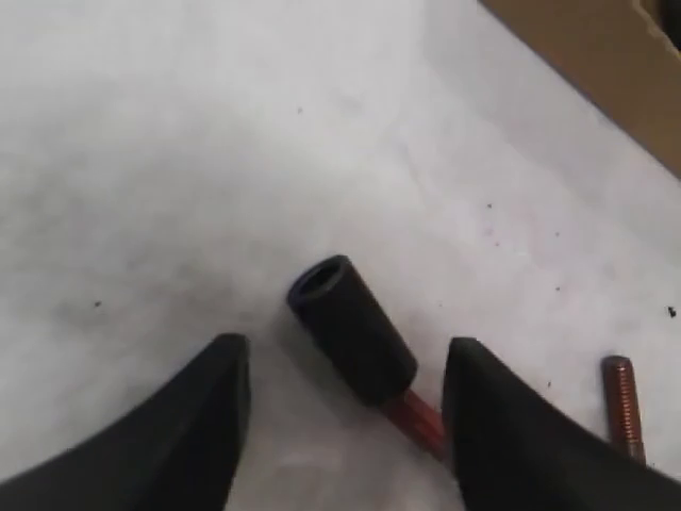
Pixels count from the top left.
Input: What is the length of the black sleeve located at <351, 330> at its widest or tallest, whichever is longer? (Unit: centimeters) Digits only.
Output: 3.6
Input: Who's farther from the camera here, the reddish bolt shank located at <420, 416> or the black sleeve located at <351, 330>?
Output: reddish bolt shank
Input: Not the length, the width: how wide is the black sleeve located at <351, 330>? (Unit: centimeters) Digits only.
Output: 1.7
